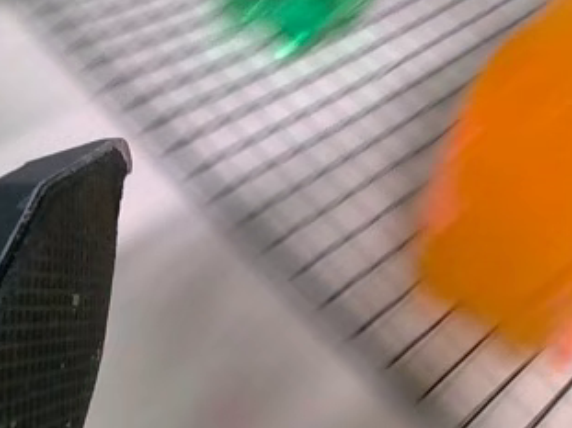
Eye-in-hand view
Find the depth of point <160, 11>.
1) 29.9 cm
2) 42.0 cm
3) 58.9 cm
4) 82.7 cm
1
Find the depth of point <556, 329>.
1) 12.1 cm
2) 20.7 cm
2
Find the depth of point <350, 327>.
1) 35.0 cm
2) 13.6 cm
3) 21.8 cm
3
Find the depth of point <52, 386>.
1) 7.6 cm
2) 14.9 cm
1
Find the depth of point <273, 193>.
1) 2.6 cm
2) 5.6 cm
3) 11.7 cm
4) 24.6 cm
4
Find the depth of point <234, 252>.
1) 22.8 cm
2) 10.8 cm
1
